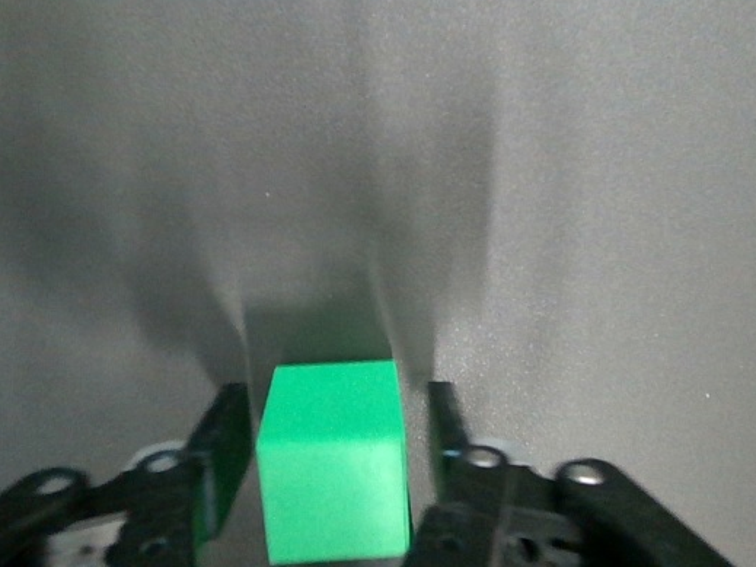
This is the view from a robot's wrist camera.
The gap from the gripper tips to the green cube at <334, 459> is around 3.5 cm.
